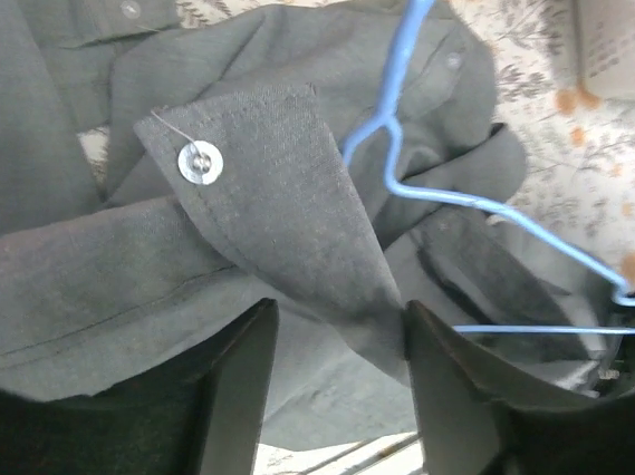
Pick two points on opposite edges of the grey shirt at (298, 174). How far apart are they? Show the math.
Actual size ≈ 29.1 cm
Edges: (298, 8), (298, 447)
Size in the image = 447 - 8 = 439 px
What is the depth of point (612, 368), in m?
0.454
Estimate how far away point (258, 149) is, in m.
0.119
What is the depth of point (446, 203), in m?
0.332
